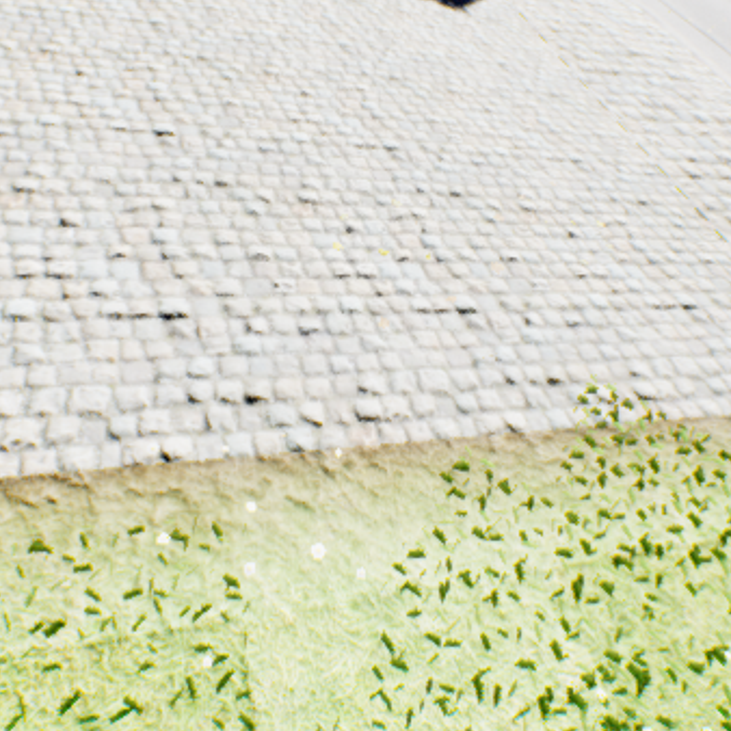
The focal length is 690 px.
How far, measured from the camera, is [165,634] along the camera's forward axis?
157 inches

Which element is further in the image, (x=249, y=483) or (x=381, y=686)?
(x=249, y=483)

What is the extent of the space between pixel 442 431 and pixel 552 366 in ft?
4.36

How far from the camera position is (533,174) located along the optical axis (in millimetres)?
7938

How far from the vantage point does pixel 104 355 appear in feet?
16.2

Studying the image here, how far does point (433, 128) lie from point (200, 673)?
6334 millimetres

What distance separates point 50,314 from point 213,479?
5.80ft

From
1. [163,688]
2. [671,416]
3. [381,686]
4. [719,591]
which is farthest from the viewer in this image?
[671,416]

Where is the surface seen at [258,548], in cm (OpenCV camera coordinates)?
(-63, 104, 438)

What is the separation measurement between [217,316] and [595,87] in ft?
25.1

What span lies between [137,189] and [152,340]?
1.80 m

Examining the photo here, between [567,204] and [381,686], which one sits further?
[567,204]

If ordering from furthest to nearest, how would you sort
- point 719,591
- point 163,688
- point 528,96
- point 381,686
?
point 528,96 → point 719,591 → point 381,686 → point 163,688

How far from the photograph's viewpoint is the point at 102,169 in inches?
243

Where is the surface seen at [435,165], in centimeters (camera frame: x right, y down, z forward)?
(80, -229, 756)

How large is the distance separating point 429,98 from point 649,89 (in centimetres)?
421

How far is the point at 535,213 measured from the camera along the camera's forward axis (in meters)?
7.41

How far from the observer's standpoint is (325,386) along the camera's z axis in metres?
5.25

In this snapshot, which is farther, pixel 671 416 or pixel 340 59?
pixel 340 59

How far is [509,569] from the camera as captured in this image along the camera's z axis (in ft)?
15.4

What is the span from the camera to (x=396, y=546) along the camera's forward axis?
4603 mm

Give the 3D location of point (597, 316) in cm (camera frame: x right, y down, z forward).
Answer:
(219, -49, 652)

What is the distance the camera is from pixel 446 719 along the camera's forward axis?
407 cm
